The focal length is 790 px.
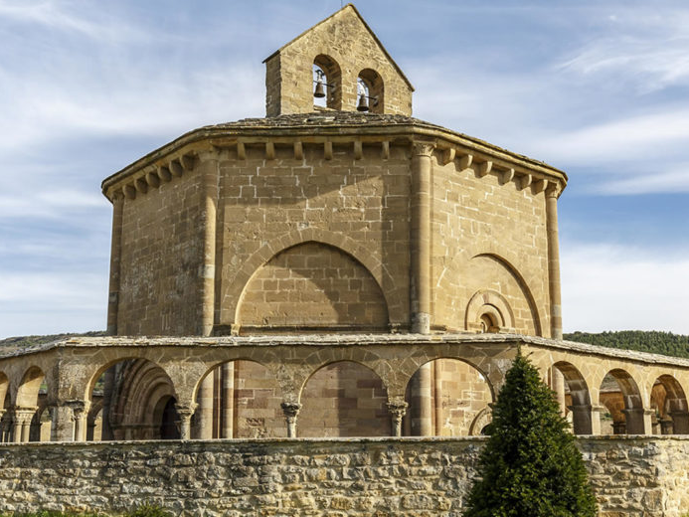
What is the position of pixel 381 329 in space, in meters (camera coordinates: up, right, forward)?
(-1.28, 0.66, 14.21)

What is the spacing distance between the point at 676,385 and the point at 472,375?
4.05m

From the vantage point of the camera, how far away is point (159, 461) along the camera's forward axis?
11.0 metres

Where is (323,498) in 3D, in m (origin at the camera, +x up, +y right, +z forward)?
(-3.25, -0.28, 10.71)

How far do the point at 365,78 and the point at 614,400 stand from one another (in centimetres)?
1064

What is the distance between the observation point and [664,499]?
10.9 m

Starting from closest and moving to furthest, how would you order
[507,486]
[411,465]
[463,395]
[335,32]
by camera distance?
[507,486] < [411,465] < [463,395] < [335,32]

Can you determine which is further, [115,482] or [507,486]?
[115,482]

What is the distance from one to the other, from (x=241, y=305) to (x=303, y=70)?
668cm

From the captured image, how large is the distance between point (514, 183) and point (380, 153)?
3.40 metres

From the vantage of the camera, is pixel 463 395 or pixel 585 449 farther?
pixel 463 395

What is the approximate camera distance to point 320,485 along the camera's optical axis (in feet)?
35.2

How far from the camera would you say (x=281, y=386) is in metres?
12.0

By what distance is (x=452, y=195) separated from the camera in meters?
15.3

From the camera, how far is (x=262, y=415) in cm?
1383

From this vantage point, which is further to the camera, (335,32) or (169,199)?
(335,32)

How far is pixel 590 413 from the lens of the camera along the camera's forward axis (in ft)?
42.2

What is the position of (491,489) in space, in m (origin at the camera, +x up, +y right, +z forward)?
(-2.67, 1.70, 9.14)

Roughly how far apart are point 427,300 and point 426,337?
224 cm

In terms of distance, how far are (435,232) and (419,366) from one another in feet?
12.0

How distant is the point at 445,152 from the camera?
15206 millimetres

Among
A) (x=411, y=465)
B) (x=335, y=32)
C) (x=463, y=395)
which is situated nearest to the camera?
(x=411, y=465)

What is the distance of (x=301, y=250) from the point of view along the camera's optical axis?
14761 mm
